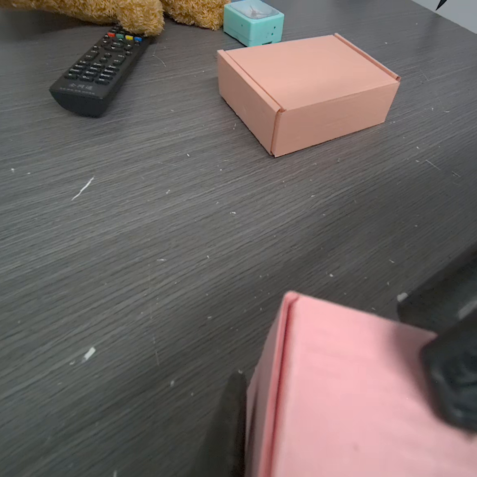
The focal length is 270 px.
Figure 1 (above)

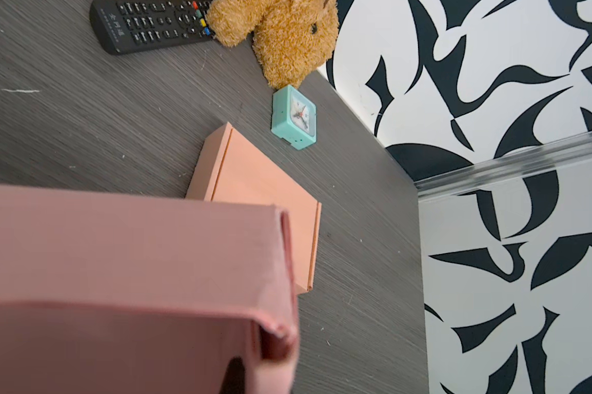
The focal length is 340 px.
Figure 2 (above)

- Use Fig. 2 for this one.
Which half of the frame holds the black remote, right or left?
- left
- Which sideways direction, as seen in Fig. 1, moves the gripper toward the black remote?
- left
